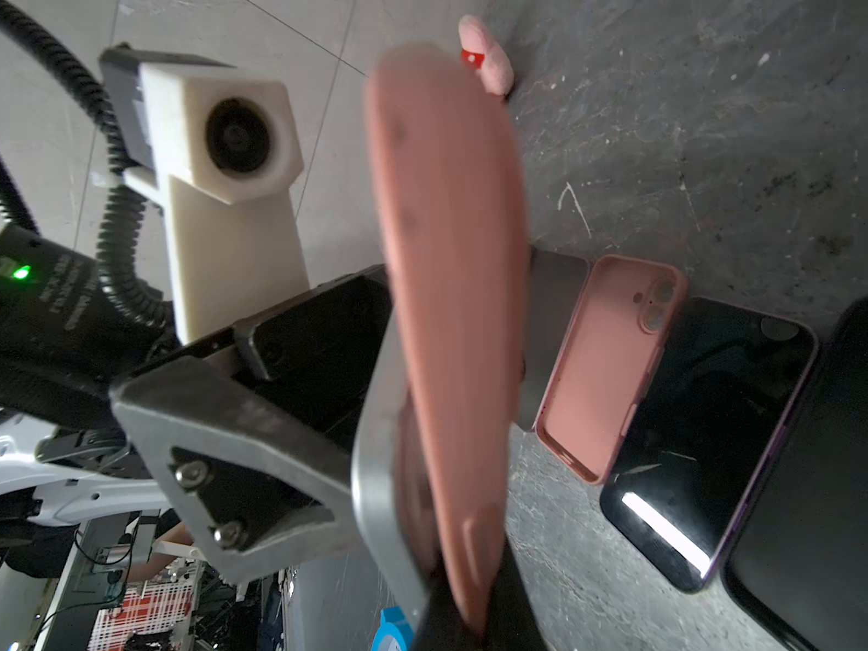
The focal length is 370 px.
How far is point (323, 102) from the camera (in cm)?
60.3
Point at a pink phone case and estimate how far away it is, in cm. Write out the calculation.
Position in the image: (633, 295)
Edge pixels: (562, 459), (648, 262)
Apparent span = sqrt((648 - 562)**2 + (459 - 262)**2) = 215 px
Actual span ~ 15.5 cm
Distance = focal length * actual span / apparent span = 370 * 15.5 / 215 = 26.7 cm
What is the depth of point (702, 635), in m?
0.196
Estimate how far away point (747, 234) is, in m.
0.218
